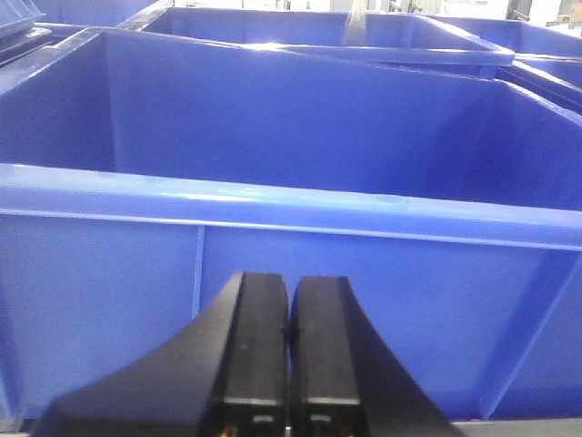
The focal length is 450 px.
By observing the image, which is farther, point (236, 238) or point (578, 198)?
point (578, 198)

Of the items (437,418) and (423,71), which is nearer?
(437,418)

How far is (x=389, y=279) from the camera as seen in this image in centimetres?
24.0

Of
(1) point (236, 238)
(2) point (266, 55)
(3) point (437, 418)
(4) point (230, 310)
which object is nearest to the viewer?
(3) point (437, 418)

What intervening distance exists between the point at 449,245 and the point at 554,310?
97mm

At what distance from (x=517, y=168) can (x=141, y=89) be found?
412mm

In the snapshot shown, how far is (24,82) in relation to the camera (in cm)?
30.1

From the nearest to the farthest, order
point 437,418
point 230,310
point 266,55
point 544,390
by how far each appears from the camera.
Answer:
point 437,418 < point 230,310 < point 544,390 < point 266,55

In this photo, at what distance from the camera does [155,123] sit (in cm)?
52.1

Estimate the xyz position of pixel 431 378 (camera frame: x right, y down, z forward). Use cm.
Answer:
(9.9, 11.8, 29.8)

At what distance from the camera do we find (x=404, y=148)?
21.67 inches

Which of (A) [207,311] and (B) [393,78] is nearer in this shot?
(A) [207,311]

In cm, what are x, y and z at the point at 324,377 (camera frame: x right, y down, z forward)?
(0.7, 3.0, 7.5)

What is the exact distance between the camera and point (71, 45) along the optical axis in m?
0.402

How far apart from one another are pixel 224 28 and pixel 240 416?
34.10 inches

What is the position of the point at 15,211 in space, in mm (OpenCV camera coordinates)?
(-117, 6, 200)

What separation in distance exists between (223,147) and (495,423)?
0.374 m

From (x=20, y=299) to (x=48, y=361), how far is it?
4.7 centimetres

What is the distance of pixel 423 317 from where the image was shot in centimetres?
25.9

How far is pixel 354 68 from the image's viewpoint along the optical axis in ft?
1.666

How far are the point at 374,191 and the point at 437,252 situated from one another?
31.1 cm

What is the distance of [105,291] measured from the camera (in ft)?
0.753

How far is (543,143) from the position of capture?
0.428 m
